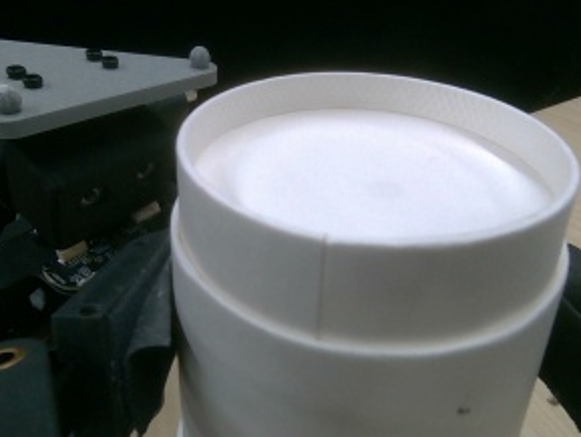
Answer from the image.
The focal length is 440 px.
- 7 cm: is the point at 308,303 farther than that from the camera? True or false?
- false
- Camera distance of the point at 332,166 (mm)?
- 79 mm from the camera.
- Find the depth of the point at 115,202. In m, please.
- The depth is 0.146 m.
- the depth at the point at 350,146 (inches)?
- The camera is 3.3 in from the point at 350,146.
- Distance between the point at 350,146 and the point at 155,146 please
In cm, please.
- Just about 8.9 cm.
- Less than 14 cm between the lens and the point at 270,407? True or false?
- true
